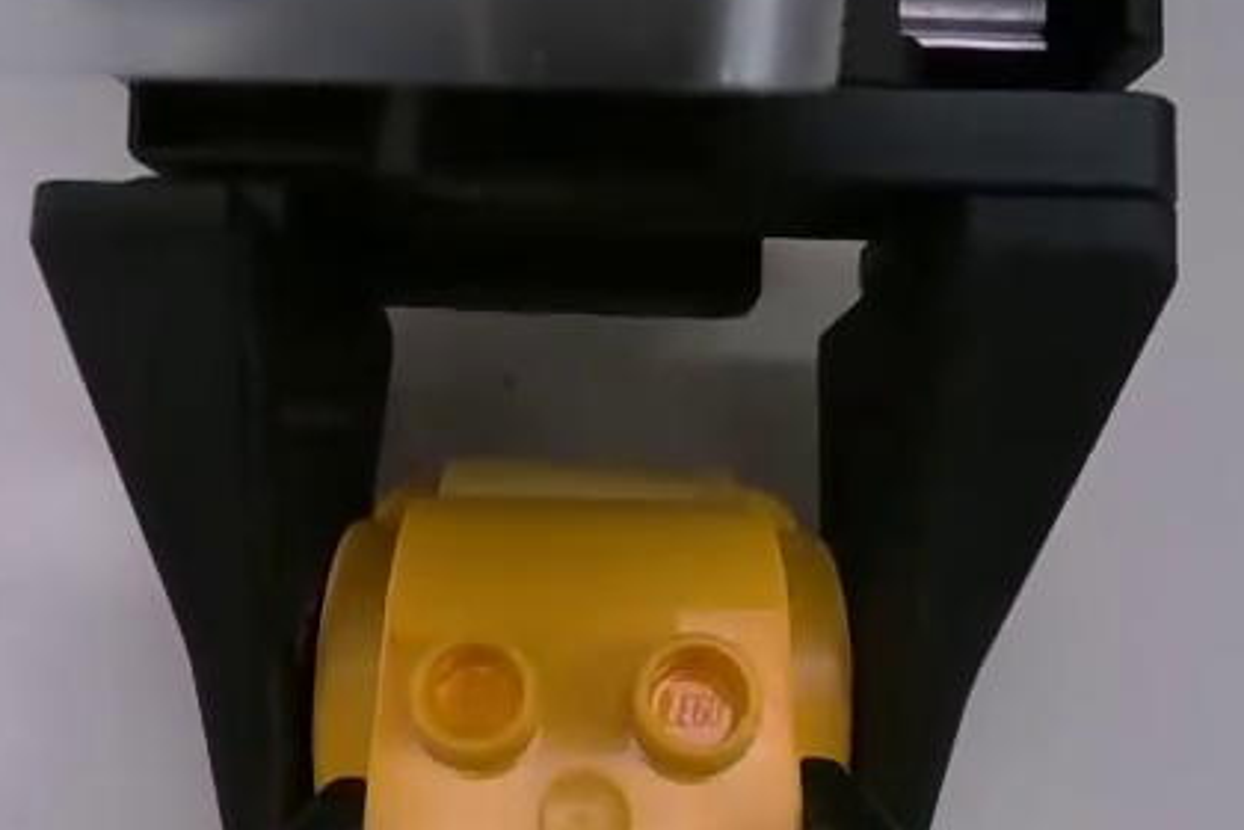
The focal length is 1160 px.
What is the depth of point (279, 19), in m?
0.058
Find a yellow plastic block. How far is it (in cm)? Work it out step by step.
Position in the image: (573, 665)
Edges: (368, 792), (798, 792)
Span in pixels = 798 - 368 = 430 px
True span ≈ 3.2 cm
Distance from the camera = focal length * true span / span in pixels = 1160 * 3.2 / 430 = 8.6 cm
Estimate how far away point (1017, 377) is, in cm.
9.5
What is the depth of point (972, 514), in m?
0.100
